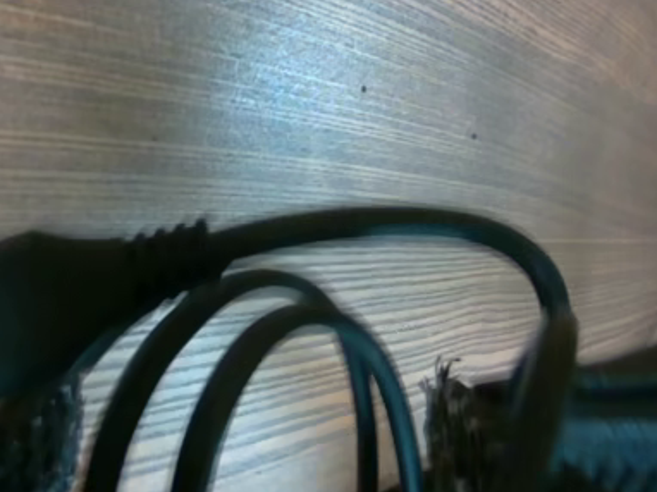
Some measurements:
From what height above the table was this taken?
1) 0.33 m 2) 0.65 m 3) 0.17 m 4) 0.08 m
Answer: 3
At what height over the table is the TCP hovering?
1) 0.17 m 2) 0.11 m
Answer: 2
